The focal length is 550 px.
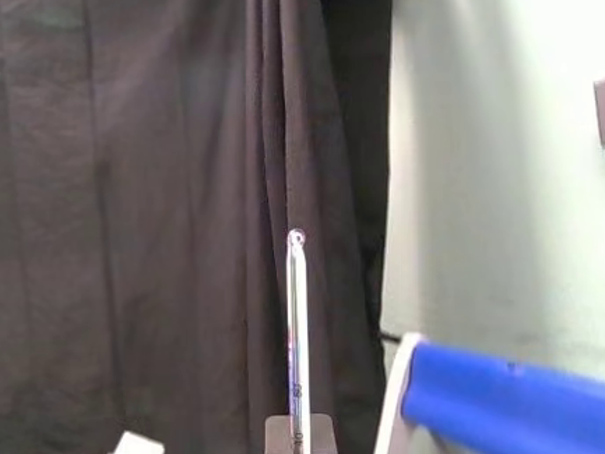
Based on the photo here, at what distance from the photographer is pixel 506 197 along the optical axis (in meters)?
0.990

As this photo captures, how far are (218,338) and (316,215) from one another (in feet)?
1.259

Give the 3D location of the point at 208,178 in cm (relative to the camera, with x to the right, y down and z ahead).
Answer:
(-20.4, -10.6, 119.0)

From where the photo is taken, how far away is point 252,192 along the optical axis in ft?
3.501

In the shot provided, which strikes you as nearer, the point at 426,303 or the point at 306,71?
the point at 306,71

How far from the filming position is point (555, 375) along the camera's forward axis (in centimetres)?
36.5

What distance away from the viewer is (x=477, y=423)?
0.417 meters

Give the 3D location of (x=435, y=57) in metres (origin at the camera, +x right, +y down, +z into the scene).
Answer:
(0.279, -0.358, 1.186)

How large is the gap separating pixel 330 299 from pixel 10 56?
881mm

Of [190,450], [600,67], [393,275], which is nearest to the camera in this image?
[600,67]

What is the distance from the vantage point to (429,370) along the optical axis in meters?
0.492

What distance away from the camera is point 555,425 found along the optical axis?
1.147 feet

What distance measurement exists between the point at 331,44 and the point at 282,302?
59.8 cm

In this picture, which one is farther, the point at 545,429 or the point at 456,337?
the point at 456,337

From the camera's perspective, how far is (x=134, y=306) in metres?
1.157

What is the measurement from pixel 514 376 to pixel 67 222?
100.6 centimetres

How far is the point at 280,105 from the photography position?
101.7 centimetres

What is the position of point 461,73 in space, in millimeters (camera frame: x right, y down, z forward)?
(309, -300, 1097)

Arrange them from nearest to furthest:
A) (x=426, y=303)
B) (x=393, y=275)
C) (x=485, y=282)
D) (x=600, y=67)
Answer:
(x=600, y=67), (x=485, y=282), (x=426, y=303), (x=393, y=275)

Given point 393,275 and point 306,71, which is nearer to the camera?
point 306,71

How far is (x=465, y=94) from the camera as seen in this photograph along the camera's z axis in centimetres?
109.0

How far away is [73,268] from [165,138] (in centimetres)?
34.3

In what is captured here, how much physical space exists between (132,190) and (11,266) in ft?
0.993
